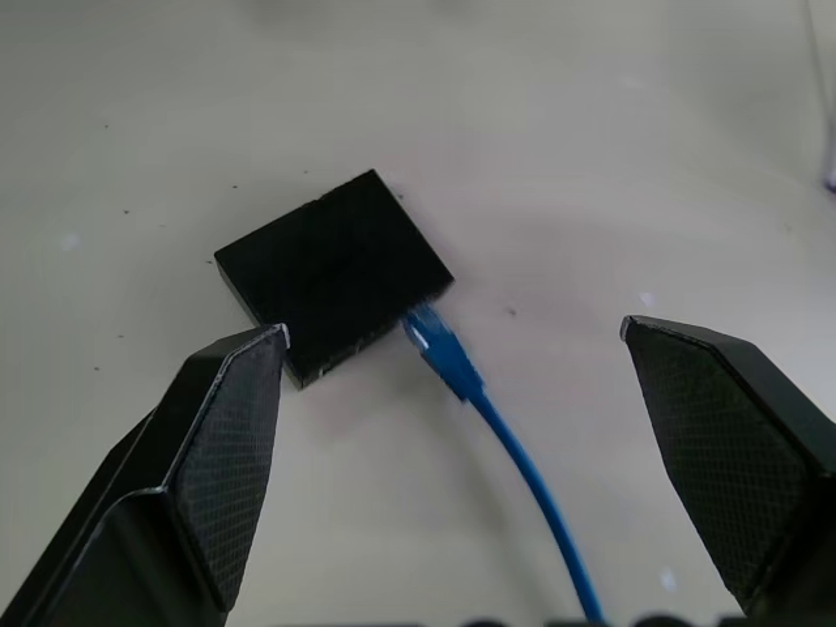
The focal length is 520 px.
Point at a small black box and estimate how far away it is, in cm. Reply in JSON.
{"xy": [337, 268], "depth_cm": 15.3}
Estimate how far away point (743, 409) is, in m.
0.068
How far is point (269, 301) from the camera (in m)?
0.146
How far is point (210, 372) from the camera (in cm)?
7.3
